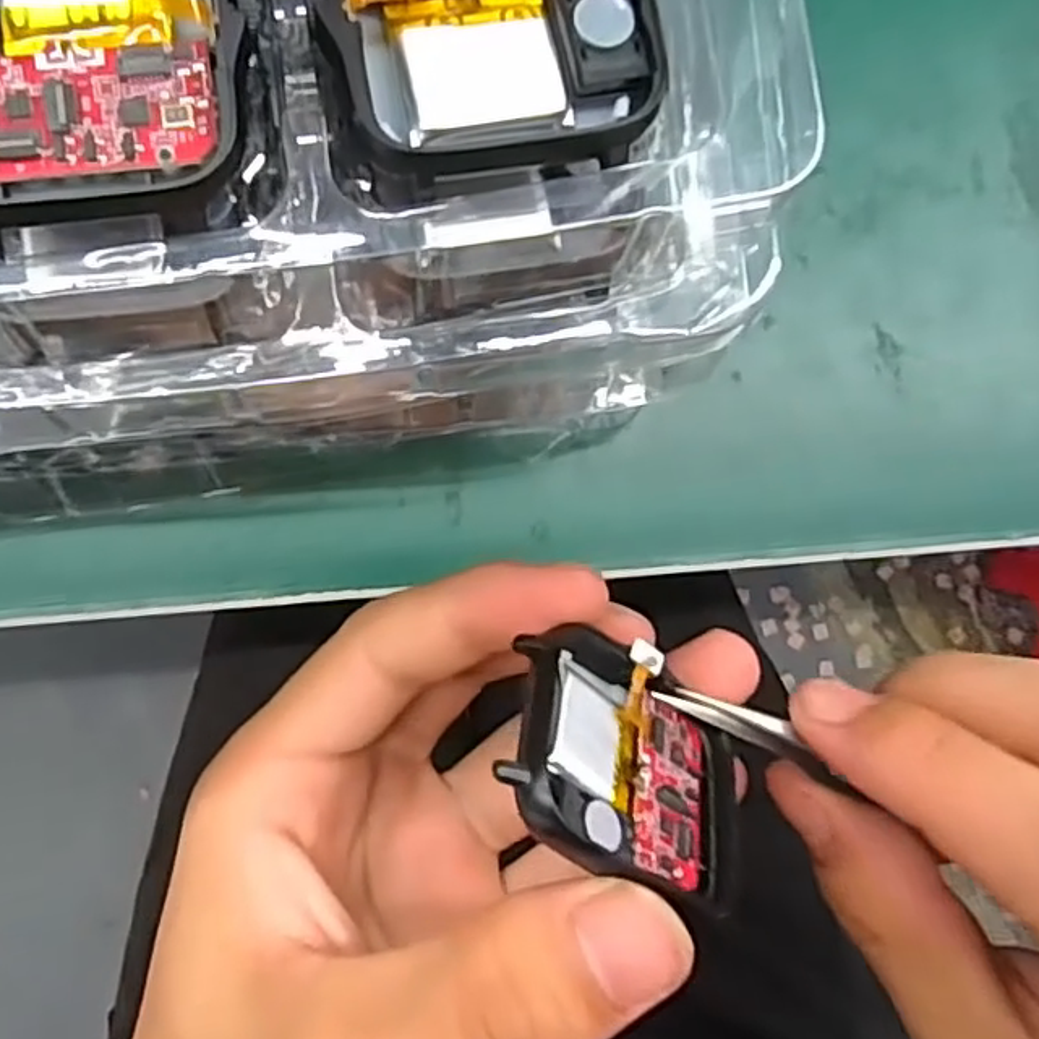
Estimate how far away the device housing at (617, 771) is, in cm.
14.9
